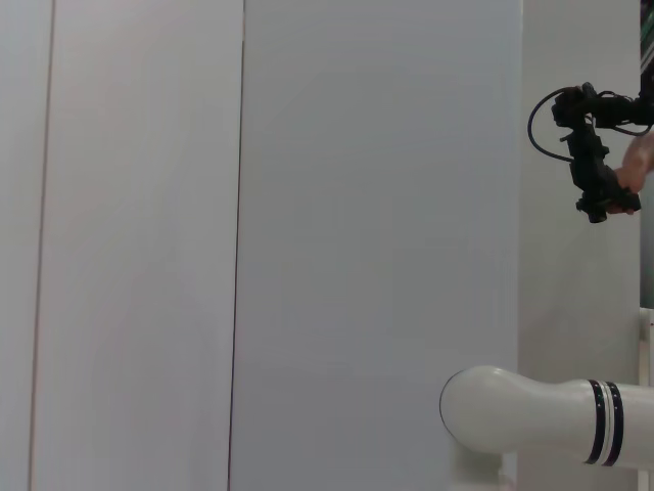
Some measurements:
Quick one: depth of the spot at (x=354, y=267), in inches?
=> Approx. 35.2 inches
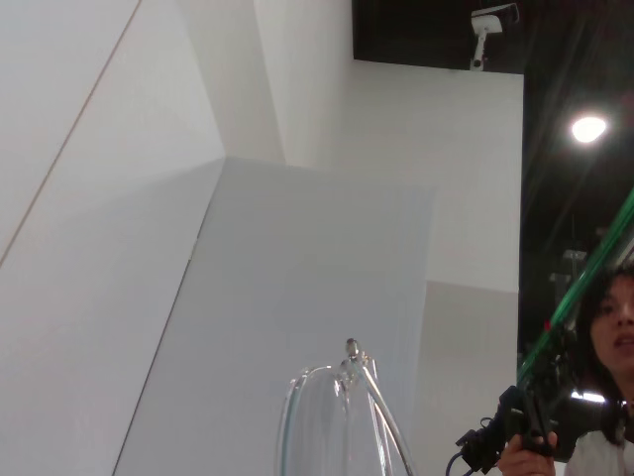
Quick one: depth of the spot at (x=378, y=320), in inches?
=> Approx. 38.1 inches
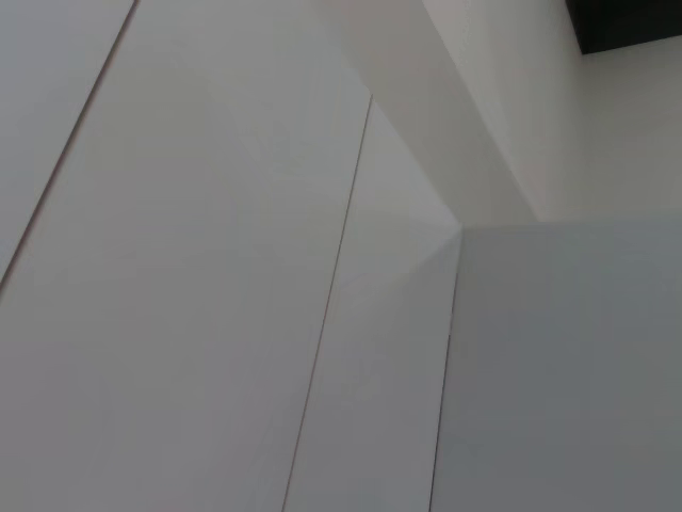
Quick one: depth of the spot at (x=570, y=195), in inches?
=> Approx. 91.8 inches
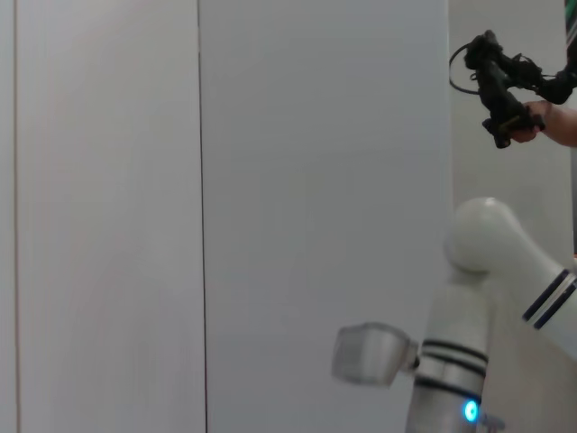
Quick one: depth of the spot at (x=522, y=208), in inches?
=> Approx. 71.2 inches
